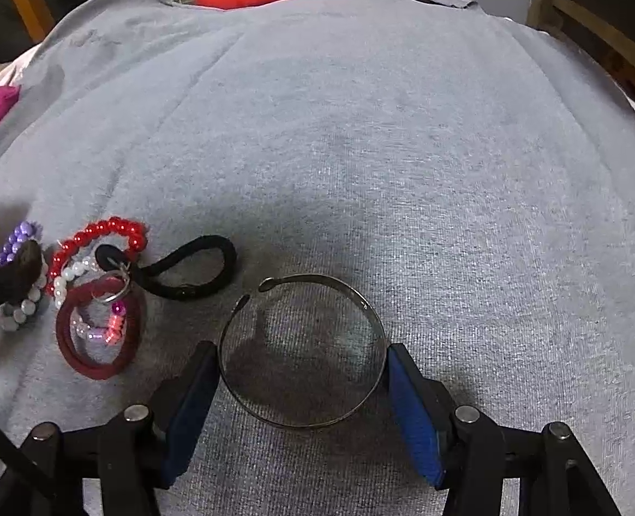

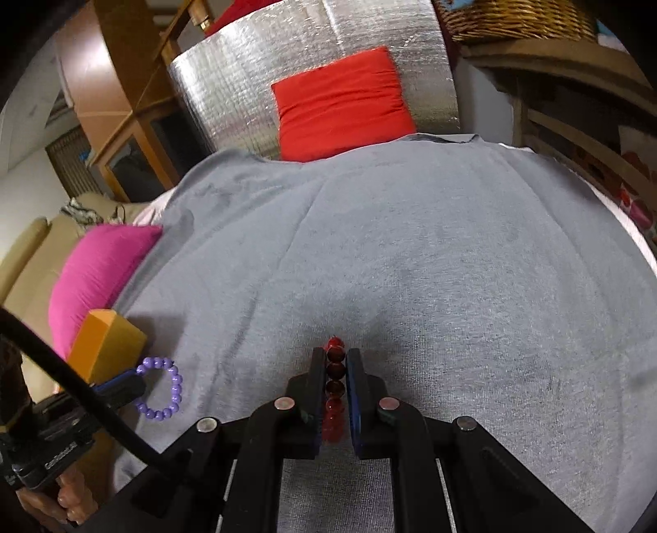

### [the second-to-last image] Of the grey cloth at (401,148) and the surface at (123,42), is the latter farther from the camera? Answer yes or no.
yes

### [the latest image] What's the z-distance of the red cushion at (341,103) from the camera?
I'd estimate 57.6 centimeters.

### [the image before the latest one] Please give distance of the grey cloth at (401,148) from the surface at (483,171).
~5.0 centimeters

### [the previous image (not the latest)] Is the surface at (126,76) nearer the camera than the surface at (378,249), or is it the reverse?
It's the surface at (378,249).

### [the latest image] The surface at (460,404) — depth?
The camera is 13.3 centimeters from the surface at (460,404).

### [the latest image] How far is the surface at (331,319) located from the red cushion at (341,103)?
66.5 centimeters

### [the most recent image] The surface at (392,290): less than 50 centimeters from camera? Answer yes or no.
yes

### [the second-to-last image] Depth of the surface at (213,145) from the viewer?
The camera is 19.8 centimeters from the surface at (213,145).

